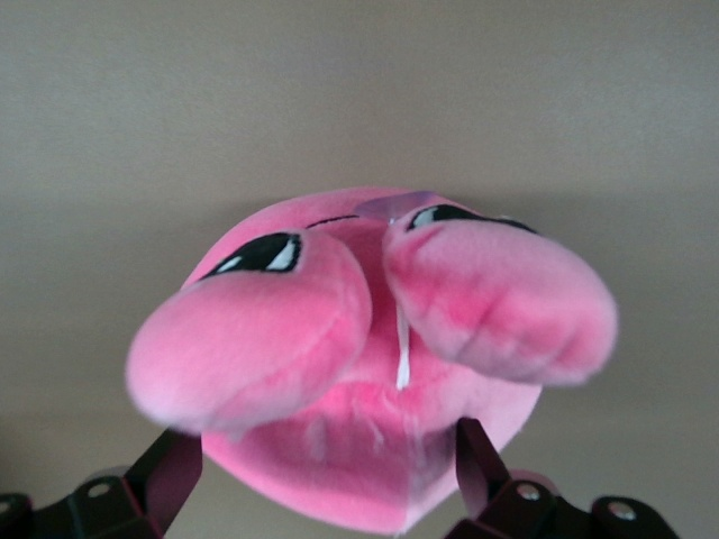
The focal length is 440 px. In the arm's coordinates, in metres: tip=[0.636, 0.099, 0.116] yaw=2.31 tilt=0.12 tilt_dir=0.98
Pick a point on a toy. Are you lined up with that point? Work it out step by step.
Toy: at (353, 320)
Spot straight below the gripper: (333, 429)
Offset right in the image ~ 0.008 m
Offset up in the image ~ 0.059 m
Image right, in the arm's axes = (cos(yaw), sin(yaw)) = (cos(2.31), sin(2.31)) = (-0.674, 0.739)
Image up, in the arm's axes = (-sin(yaw), cos(yaw)) = (-0.739, -0.674)
Move = offset right * image right + offset up * image up = 0.008 * (-0.674, 0.739) + 0.059 * (-0.739, -0.674) = (-0.049, -0.034) m
Goal = tip + move = (0.636, 0.099) + (-0.049, -0.034) = (0.587, 0.065) m
Distance to move = sqrt((-0.049)**2 + (-0.034)**2) = 0.060 m
Lined up (within 0.02 m)? 0.060 >= 0.02, so no
